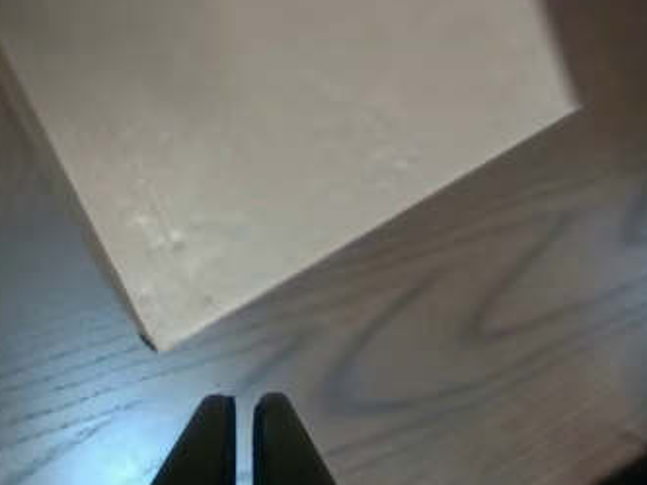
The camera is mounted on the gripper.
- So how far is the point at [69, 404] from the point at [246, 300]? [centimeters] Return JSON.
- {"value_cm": 14}
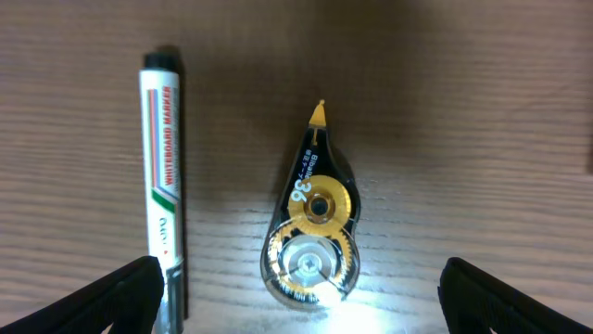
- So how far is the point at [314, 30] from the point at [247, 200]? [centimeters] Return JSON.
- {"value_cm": 9}
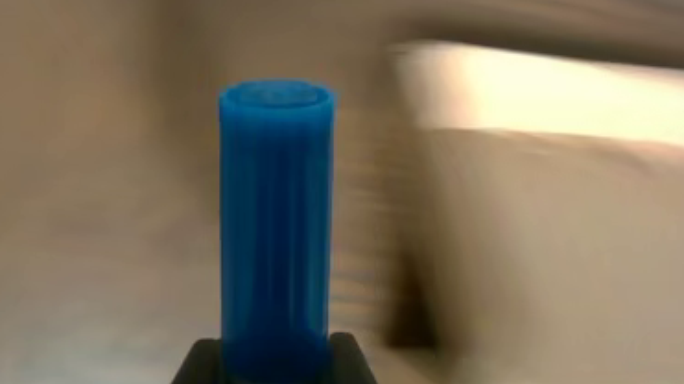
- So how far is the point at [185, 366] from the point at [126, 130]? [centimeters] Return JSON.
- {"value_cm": 19}
